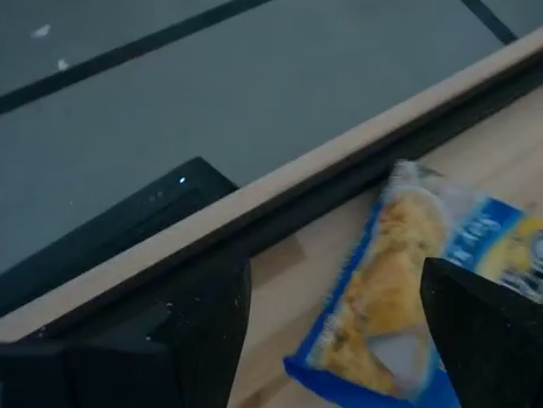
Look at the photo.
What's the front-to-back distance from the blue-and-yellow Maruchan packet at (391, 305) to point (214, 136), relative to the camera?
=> approximately 93.8 cm
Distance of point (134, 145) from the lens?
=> approximately 109.4 cm
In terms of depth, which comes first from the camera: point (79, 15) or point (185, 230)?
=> point (185, 230)
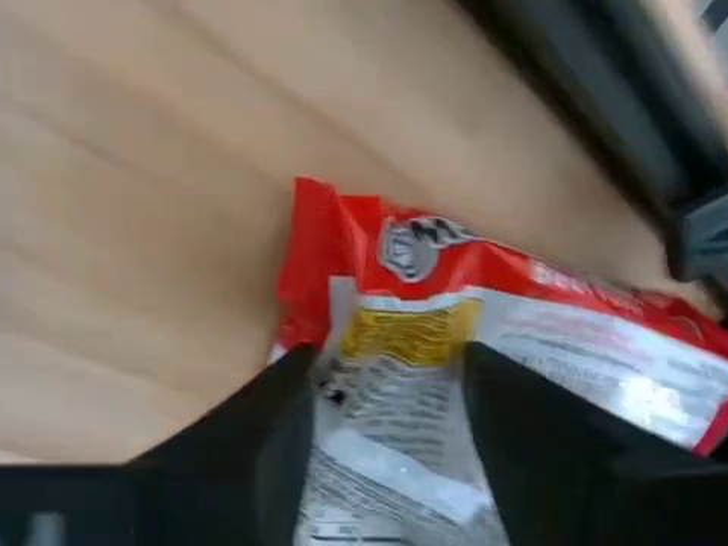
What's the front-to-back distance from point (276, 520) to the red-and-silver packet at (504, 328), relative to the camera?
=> approximately 3.8 cm
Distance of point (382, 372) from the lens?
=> approximately 10.4 cm
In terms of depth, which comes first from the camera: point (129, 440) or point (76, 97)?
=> point (76, 97)
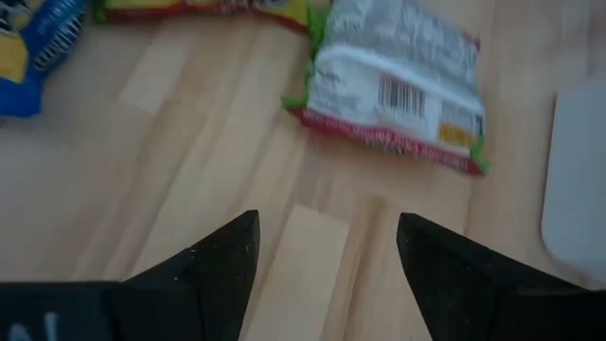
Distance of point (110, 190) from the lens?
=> approximately 16.1 cm
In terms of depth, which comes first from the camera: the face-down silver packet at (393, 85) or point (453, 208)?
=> the face-down silver packet at (393, 85)
